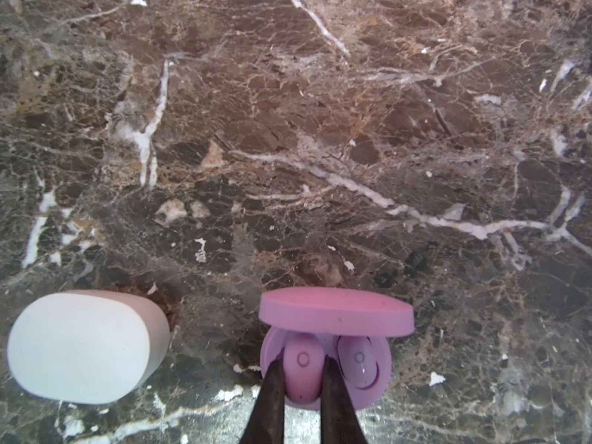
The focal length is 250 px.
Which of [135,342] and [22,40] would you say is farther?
[22,40]

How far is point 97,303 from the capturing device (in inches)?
4.20

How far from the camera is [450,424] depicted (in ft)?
0.404

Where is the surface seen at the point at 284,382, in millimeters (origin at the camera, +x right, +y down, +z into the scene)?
(-4, 48, 78)

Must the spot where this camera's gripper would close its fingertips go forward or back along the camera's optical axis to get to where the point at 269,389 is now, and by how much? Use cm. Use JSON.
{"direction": "back", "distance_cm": 2.0}

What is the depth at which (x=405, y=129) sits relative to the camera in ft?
0.477

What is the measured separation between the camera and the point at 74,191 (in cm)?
13.8

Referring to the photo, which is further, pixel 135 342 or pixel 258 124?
pixel 258 124

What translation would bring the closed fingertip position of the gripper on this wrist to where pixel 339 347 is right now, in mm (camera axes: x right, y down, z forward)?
(19, -1, 17)

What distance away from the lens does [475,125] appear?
14.6cm

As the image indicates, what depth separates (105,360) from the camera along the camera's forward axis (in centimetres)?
10.3

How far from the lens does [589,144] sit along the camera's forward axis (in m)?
0.145

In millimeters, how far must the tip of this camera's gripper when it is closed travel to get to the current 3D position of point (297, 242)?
60

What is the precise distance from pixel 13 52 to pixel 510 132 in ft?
0.956

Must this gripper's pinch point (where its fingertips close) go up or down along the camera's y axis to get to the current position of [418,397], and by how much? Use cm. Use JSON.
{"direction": "down", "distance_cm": 3.1}

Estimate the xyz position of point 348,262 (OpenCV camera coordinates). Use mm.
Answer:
(28, 21, 134)

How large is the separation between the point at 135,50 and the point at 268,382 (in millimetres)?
181

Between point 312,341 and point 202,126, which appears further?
point 202,126

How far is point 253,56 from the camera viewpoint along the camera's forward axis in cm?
15.1

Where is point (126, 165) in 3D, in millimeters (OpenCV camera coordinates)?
(-94, -29, 141)

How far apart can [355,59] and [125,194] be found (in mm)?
150

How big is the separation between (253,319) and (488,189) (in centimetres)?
14.8

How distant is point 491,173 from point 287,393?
15.2cm

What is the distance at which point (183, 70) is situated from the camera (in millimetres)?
149

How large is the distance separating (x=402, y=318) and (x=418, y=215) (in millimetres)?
74
